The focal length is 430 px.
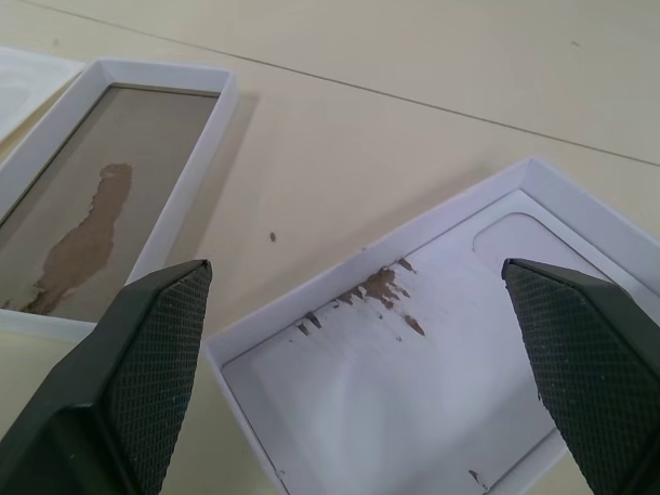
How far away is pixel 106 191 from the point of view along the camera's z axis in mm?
220

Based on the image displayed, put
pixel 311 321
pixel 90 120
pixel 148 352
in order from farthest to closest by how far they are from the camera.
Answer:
pixel 90 120 → pixel 311 321 → pixel 148 352

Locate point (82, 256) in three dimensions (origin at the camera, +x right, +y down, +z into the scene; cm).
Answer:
(-11.5, 0.4, 19.5)

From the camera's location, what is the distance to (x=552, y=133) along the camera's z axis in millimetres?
253

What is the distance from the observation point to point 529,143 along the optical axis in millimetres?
249

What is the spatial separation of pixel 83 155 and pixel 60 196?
0.107 feet

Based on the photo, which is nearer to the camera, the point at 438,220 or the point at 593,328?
the point at 593,328

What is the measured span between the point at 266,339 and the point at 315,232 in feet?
0.191

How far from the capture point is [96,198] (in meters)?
0.217

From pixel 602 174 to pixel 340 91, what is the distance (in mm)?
161

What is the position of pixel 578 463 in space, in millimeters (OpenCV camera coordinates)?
(45, 39, 78)

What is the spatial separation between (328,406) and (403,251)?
78 millimetres

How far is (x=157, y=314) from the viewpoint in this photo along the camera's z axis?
0.072 metres

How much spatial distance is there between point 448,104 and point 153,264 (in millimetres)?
201

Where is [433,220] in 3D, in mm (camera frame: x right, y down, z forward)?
(48, -13, 198)

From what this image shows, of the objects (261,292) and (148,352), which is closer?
(148,352)

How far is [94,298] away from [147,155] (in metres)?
0.093

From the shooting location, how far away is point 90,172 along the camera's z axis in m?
0.229

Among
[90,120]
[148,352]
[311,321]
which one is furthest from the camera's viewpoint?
[90,120]

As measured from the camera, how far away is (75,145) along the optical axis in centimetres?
24.2

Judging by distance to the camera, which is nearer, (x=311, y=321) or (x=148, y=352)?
(x=148, y=352)

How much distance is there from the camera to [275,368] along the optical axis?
168mm

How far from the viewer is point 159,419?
0.228 feet
